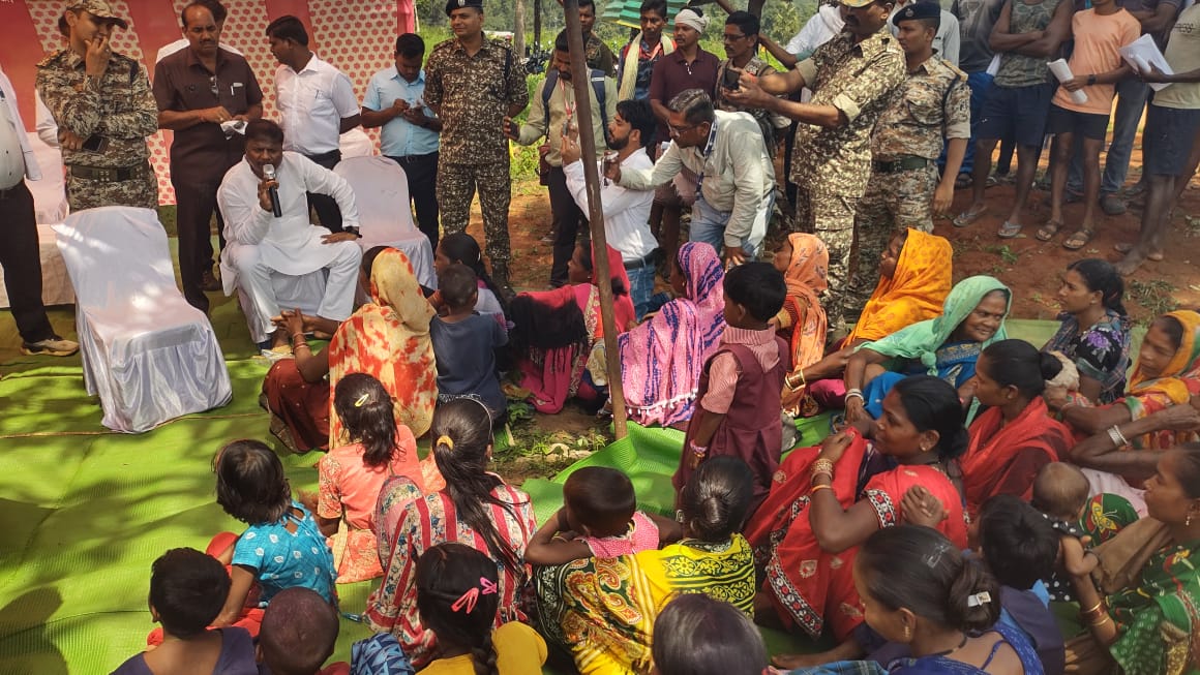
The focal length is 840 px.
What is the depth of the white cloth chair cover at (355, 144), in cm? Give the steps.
Opposite edges: (339, 148), (375, 147)
Actual size ≈ 32.3 cm
Apparent size = √((375 - 339)² + (148 - 147)²) = 36 px
Depth = focal length · actual size / apparent size = 840 · 32.3 / 36 = 753.7 cm
